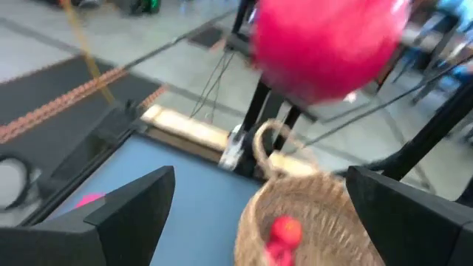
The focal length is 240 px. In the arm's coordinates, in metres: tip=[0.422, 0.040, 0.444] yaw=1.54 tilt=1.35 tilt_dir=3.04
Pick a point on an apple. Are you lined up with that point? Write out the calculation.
Apple: at (324, 44)
Where the gripper would land, going straight down: below the picture
Gap right in the picture ≈ 0.013 m
Gap up in the picture ≈ 0.033 m
Picture right, in the arm's axes = (cos(yaw), sin(yaw)) = (cos(1.54), sin(1.54)) = (0.031, 1.000)
Picture up, in the arm's axes = (-sin(yaw), cos(yaw)) = (-1.000, 0.031)
Move = gap right × picture right + gap up × picture up = 0.013 × (0.031, 1.000) + 0.033 × (-1.000, 0.031) = (-0.033, 0.014) m
Goal = tip + move = (0.422, 0.040) + (-0.033, 0.014) = (0.389, 0.054) m
Length of the move = √((-0.033)² + 0.014²) = 0.036 m
Lined up (within 0.02 m)? 0.036 ≥ 0.02, so no
